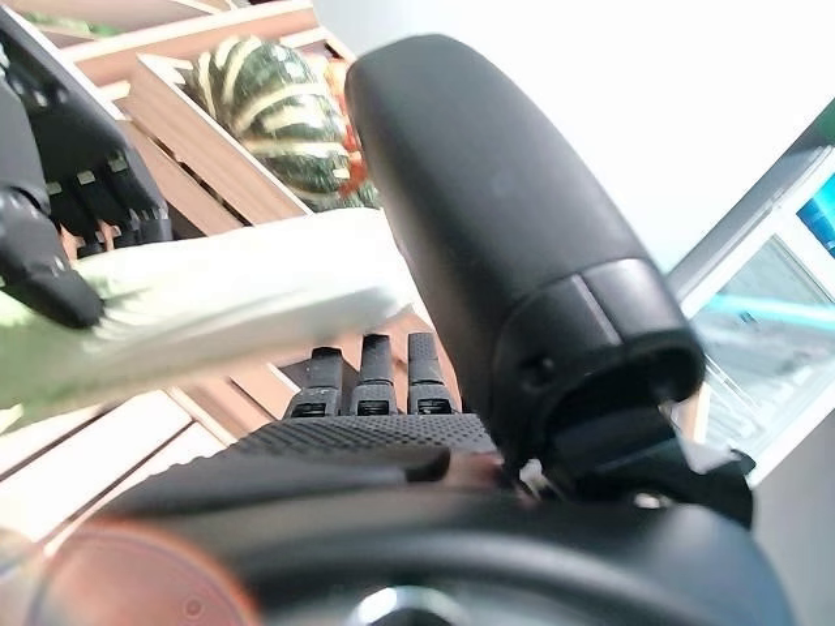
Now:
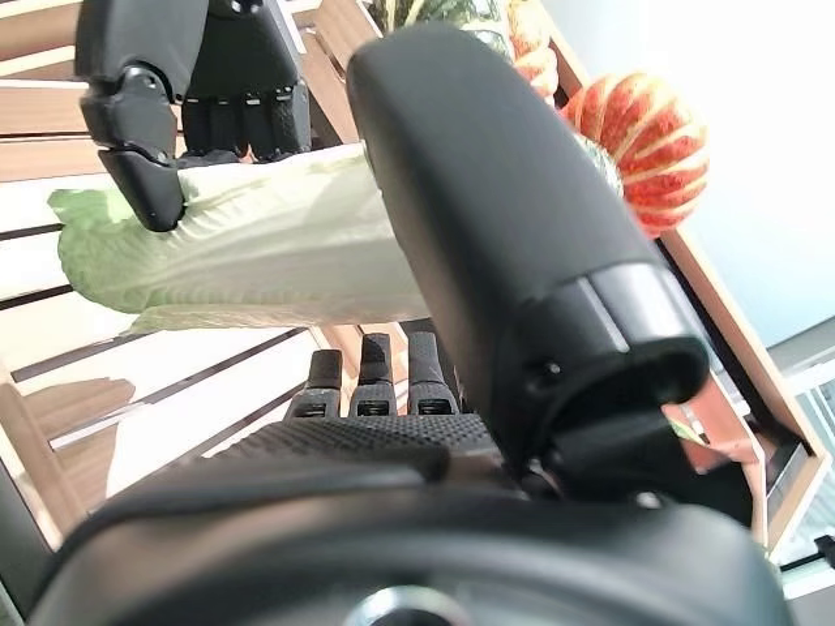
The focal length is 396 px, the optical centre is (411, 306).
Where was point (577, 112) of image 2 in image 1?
hidden
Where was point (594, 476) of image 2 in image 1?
on the gripper
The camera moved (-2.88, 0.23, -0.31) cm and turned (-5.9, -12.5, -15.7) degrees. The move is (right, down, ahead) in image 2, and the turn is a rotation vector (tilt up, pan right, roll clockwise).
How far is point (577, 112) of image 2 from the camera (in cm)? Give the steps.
Match in image 1: hidden, so can't triangulate
Estimated depth ≈ 44.9 cm
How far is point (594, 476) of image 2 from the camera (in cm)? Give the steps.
Match in image 1: it moves with the camera, so can't triangulate
Estimated depth ≈ 5.6 cm
